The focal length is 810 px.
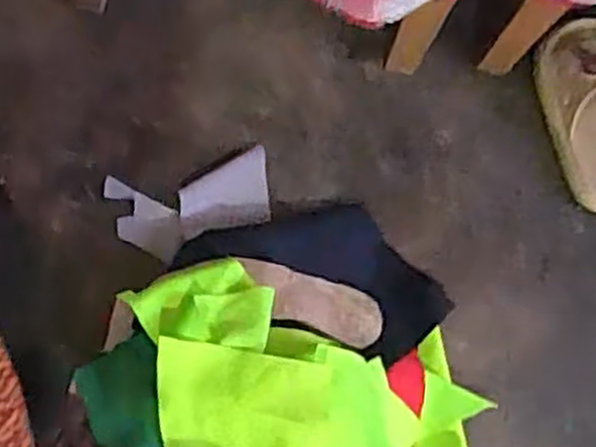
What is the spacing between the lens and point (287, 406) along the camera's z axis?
673mm

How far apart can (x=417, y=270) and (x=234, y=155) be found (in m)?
0.219

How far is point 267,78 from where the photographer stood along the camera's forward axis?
0.869 m

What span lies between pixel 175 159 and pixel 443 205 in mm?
277

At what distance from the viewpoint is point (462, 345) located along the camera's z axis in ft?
2.637

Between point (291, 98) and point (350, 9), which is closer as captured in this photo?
point (350, 9)

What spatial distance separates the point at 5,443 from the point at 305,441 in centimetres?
45.0

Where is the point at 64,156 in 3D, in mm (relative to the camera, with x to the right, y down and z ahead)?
(-241, -70, 814)

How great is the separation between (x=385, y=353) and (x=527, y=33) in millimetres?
383

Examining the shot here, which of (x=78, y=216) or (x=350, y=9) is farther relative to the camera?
(x=78, y=216)

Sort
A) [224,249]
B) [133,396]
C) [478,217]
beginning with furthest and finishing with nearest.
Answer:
[478,217]
[224,249]
[133,396]

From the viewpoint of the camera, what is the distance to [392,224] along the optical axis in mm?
860

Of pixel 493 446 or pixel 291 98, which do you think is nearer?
pixel 493 446

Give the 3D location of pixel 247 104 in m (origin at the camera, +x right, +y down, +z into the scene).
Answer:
(-0.055, -0.127, 0.860)

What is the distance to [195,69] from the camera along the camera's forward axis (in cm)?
86.3

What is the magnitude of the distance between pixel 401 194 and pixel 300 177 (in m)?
0.105

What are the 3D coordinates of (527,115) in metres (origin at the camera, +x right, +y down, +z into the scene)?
(0.242, -0.116, 0.912)

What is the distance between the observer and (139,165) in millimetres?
811

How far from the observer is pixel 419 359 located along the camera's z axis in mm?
784

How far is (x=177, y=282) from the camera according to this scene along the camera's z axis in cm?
71.0

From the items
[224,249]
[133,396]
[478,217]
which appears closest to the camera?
[133,396]

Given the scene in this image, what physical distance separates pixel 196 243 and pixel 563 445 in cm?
38.7

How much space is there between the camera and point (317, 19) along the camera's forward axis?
34.54 inches
